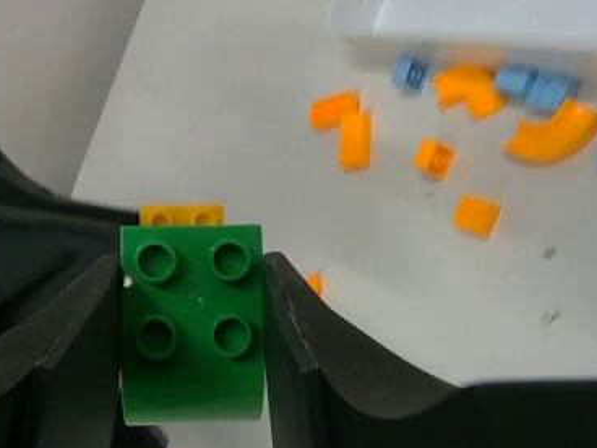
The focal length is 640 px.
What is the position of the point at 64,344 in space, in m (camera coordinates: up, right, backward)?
(-0.017, -0.033, -0.089)

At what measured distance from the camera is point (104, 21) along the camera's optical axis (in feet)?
2.417

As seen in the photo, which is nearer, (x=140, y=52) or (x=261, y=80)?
(x=261, y=80)

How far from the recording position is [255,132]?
1.513ft

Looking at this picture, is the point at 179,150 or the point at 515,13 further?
the point at 179,150

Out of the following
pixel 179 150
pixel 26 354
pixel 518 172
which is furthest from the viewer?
pixel 179 150

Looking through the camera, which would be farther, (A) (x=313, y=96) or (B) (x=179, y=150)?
(B) (x=179, y=150)

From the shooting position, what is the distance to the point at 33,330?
95 millimetres

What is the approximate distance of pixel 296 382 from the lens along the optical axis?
3.37 inches

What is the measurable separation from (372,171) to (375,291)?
69mm

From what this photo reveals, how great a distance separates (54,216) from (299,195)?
206 mm

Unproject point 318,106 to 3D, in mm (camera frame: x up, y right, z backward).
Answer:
(74, 12, -401)

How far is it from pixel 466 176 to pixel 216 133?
0.234 metres

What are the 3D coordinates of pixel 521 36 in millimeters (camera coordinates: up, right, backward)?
(90, 106, -316)

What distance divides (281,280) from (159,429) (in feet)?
1.208

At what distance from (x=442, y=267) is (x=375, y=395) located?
256 mm

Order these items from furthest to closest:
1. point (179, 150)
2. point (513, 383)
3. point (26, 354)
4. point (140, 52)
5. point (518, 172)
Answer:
point (140, 52) > point (179, 150) > point (518, 172) > point (26, 354) > point (513, 383)

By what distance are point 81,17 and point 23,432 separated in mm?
738

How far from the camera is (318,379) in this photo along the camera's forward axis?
7.9cm

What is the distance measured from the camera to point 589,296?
26.9 cm

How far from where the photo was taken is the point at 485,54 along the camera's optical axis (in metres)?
0.302

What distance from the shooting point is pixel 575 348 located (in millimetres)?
268

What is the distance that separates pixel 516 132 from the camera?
30.9cm
